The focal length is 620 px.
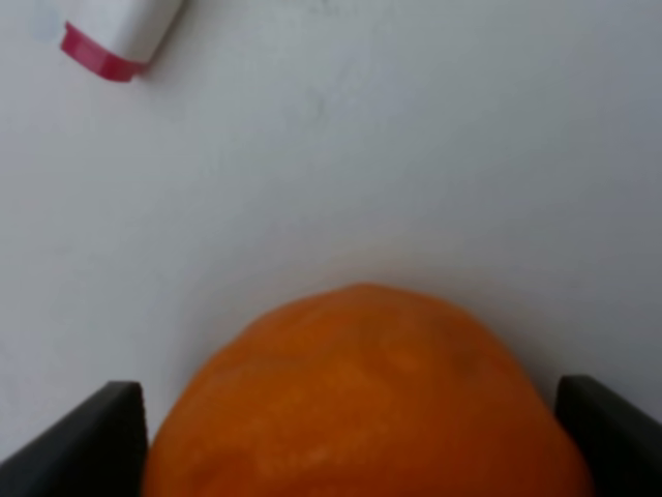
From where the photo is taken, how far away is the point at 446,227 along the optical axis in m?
0.127

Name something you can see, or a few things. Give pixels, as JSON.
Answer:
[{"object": "tangerine", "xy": [362, 405]}]

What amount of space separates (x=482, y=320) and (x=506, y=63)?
2.04 inches

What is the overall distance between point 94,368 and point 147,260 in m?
0.030

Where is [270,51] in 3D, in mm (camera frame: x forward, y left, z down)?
(123, 12, -39)

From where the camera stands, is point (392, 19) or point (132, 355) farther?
point (132, 355)

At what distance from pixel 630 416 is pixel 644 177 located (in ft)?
0.157

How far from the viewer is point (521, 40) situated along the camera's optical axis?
11.7cm

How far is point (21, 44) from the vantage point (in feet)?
0.417

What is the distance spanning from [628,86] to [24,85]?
0.390 feet

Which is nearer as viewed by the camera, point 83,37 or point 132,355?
point 83,37

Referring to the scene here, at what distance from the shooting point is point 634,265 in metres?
0.125

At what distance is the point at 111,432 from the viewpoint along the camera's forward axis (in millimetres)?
103

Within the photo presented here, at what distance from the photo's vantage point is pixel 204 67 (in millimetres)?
125

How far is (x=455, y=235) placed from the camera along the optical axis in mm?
127

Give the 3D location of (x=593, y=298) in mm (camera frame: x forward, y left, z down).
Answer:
(128, -53, 9)

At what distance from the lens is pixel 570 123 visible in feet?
0.393
